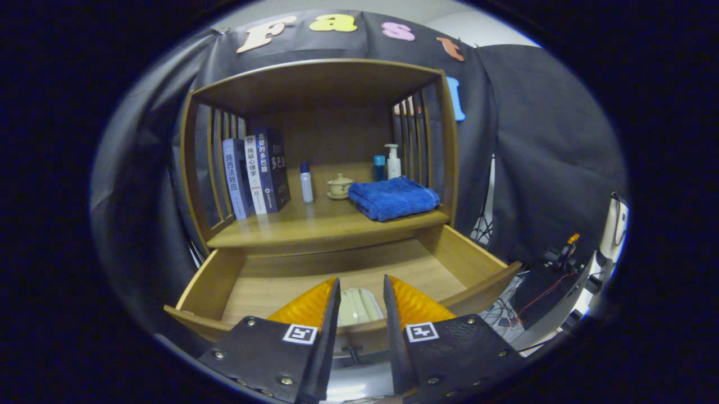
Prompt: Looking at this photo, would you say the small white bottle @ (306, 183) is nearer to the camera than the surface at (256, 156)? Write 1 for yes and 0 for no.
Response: 0

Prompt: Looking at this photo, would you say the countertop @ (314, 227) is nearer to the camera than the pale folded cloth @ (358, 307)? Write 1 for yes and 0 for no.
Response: 0

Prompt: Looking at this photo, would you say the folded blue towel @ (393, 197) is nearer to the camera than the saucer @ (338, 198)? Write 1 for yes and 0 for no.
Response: 1

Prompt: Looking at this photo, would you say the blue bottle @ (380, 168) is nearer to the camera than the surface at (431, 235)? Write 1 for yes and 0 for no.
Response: 0

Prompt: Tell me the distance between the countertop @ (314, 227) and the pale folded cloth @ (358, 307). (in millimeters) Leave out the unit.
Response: 196

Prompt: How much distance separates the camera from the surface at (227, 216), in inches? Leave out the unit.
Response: 15.4

